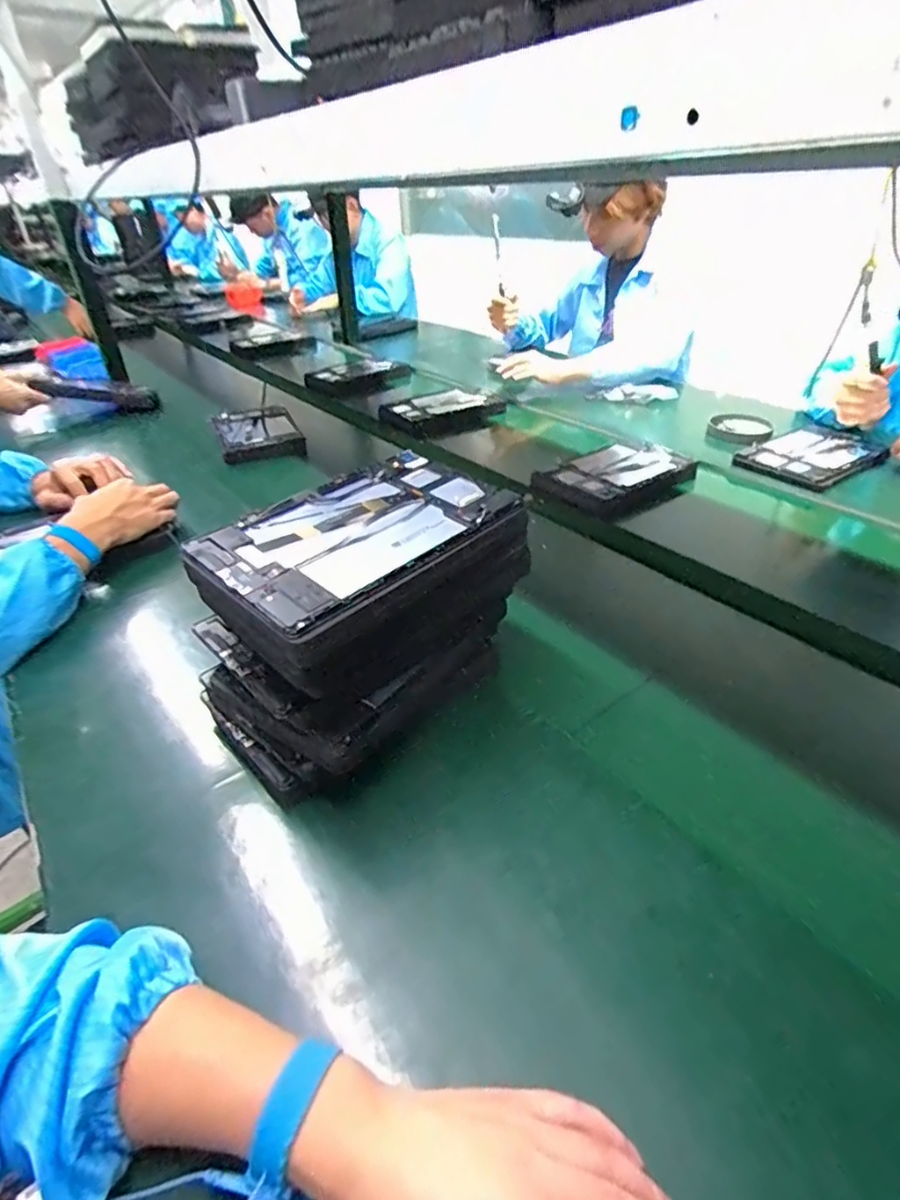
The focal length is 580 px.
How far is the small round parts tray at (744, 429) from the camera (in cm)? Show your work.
Edges: (707, 424), (773, 434)
Physical span ≈ 13.0 cm
Span in the image = √((773 - 707)² + (434 - 424)²) = 67 px
Depth = focal length × physical span / span in the image = 580 × 13.0 / 67 = 112.5 cm
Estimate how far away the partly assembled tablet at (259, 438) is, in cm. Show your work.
Edges: (219, 441), (301, 432)
Physical span ≈ 17.5 cm
Span in the image = √((301 - 219)² + (441 - 432)²) = 82 px
Depth = focal length × physical span / span in the image = 580 × 17.5 / 82 = 123.8 cm
